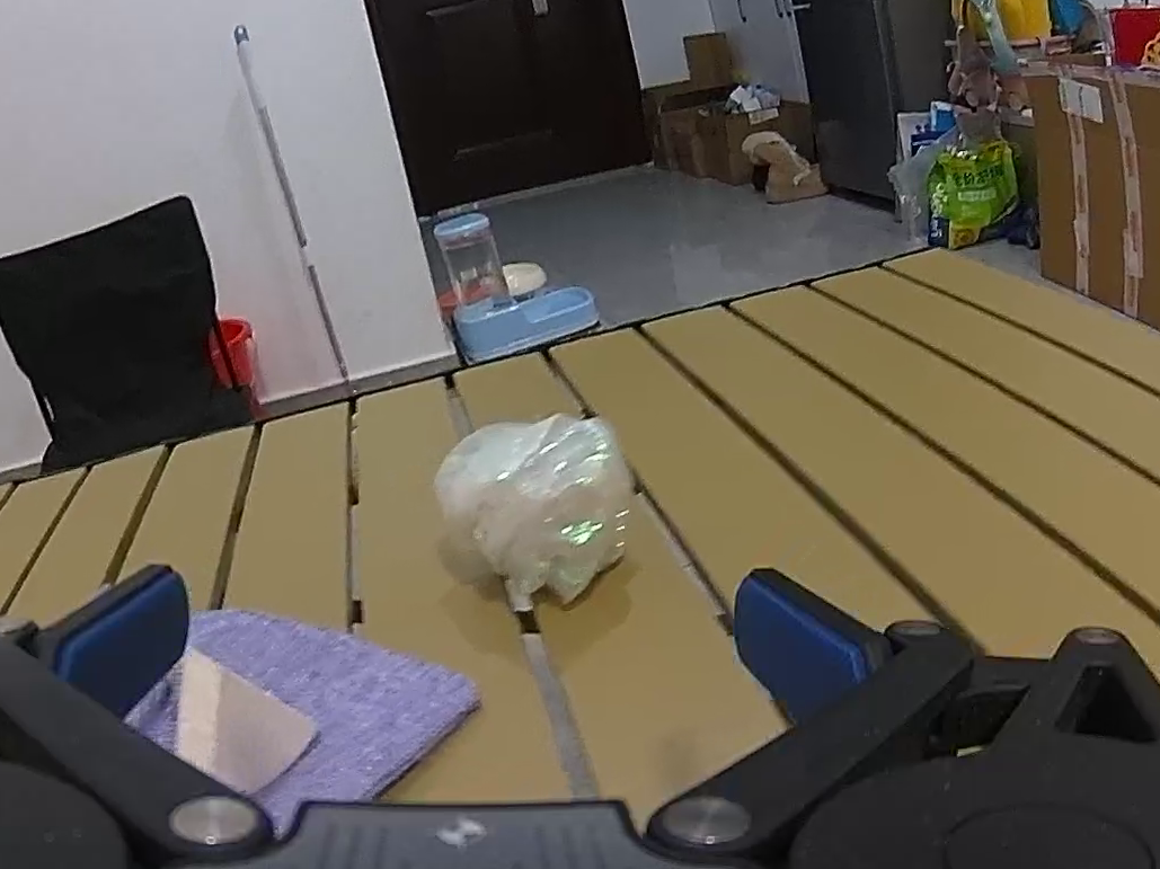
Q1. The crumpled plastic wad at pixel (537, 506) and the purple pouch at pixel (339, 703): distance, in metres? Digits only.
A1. 0.087

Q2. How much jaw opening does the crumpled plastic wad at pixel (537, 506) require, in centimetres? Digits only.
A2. 6.3

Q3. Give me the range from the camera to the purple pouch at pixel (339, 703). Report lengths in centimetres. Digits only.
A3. 24.3

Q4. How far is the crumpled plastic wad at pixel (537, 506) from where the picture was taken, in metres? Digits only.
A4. 0.258

